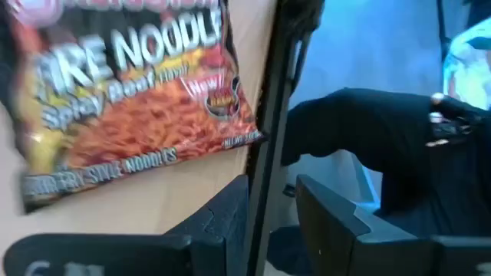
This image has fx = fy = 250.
Query: If I want the jaws centered on the dark packet at column 133, row 99 vertically in the wrist view, how far up or down do I go?
A. 31 mm up
B. 31 mm down
Result: A. 31 mm up
Query: What distance is the dark packet at column 133, row 99 from the camera at?
A. 134 mm
B. 576 mm
C. 278 mm
Result: A. 134 mm
Query: Which way must you shift to be aligned with the dark packet at column 133, row 99: left or right?
A. left
B. right
Result: A. left
